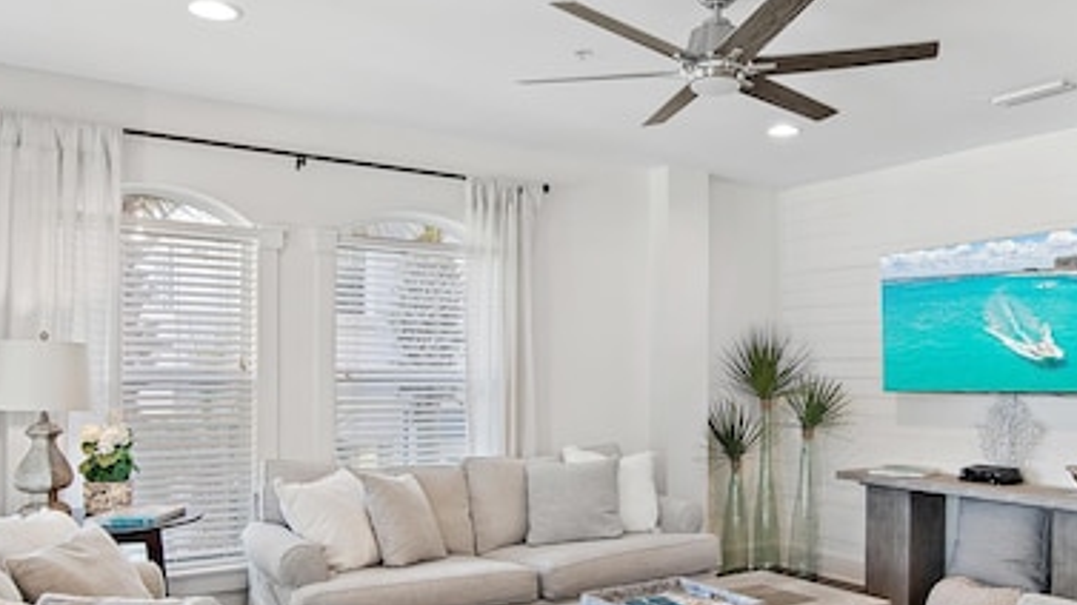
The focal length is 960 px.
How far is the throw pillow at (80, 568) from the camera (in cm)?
271.5
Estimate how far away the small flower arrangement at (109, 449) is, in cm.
399.1
